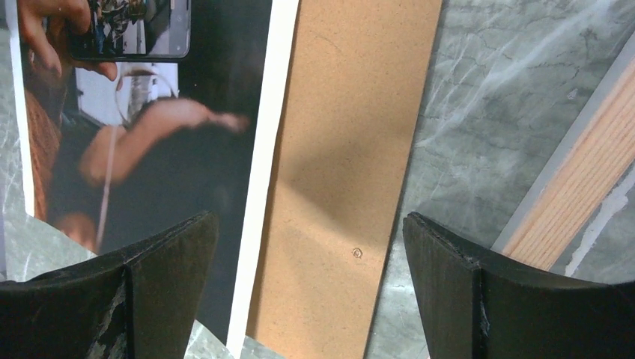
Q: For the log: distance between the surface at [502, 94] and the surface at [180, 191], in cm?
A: It comes to 19.8 centimeters.
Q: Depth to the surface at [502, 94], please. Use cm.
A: 12.7 centimeters or so.
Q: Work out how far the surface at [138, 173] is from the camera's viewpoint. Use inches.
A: The depth is 9.4 inches.
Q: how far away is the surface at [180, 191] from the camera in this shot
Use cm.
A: Its depth is about 22.2 centimeters.
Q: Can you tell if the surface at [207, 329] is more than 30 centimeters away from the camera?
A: no
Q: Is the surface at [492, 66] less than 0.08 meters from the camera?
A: no
